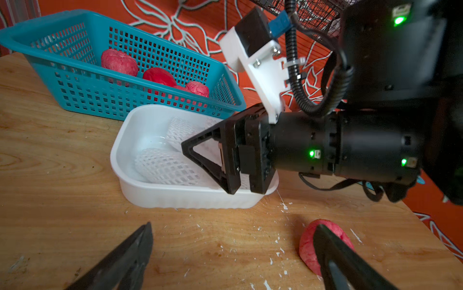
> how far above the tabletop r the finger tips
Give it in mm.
141 millimetres
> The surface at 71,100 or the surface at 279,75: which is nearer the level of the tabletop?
the surface at 71,100
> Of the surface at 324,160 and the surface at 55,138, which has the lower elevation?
the surface at 55,138
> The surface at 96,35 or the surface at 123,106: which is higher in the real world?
the surface at 96,35
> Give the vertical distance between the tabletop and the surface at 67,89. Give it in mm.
51 millimetres
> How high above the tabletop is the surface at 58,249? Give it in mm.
0 millimetres
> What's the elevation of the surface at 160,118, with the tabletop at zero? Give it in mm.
47 millimetres
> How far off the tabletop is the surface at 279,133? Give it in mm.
172 millimetres
